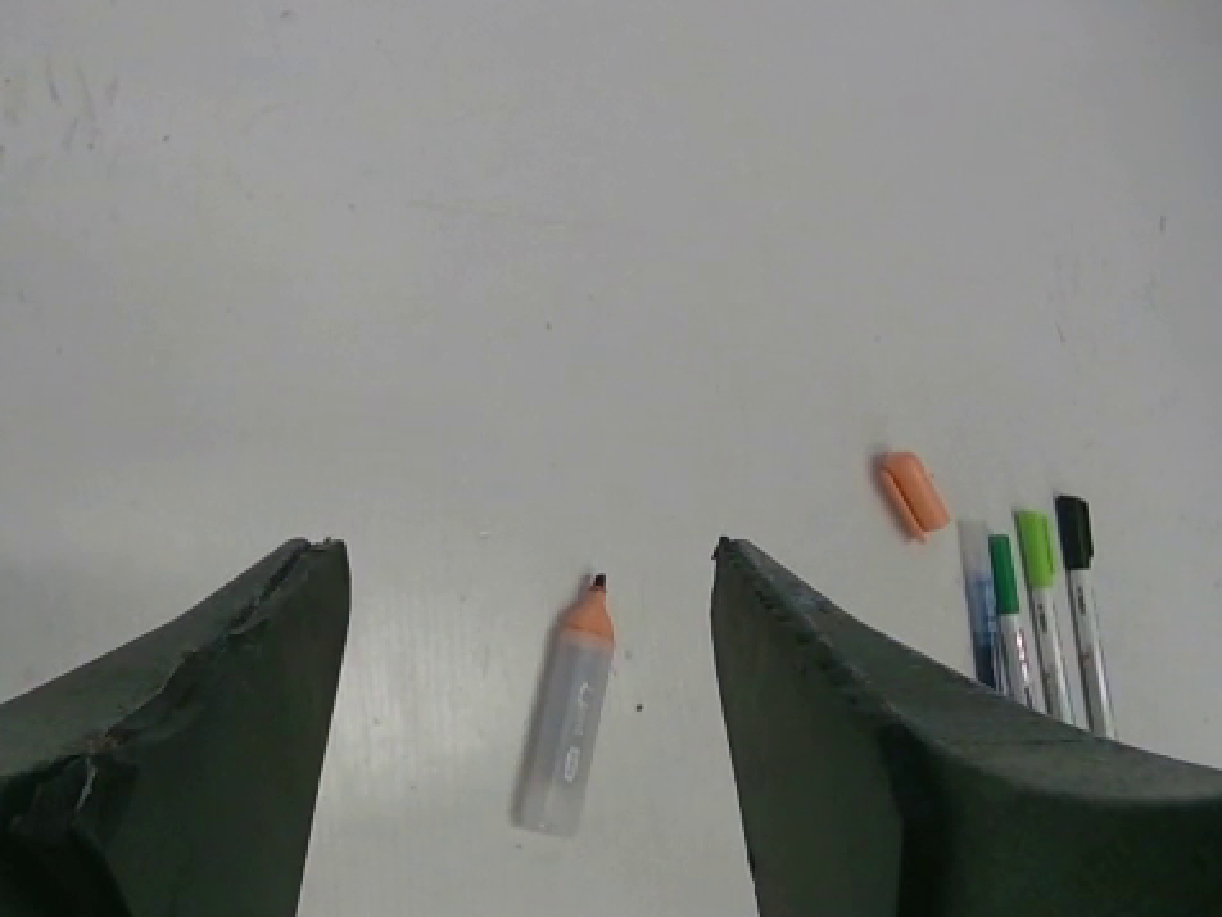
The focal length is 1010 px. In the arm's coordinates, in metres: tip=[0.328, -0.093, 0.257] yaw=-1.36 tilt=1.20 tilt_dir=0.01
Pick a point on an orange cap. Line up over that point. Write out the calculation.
Orange cap: pixel (589, 620)
Where the gripper would land: (230, 648)
Offset right in the image ≈ 0.138 m
Offset up in the image ≈ 0.014 m
Image right, in the arm's axes = (cos(yaw), sin(yaw)) = (cos(-1.36), sin(-1.36)) = (0.209, -0.978)
Image up, in the arm's axes = (-sin(yaw), cos(yaw)) = (0.978, 0.209)
Move = offset right × image right + offset up × image up = 0.138 × (0.209, -0.978) + 0.014 × (0.978, 0.209) = (0.043, -0.132) m
Target = tip + move = (0.328, -0.093) + (0.043, -0.132) = (0.371, -0.225) m
Distance to move = √(0.043² + (-0.132)²) = 0.139 m
Already lined up (within 0.02 m)? 0.139 ≥ 0.02, so no
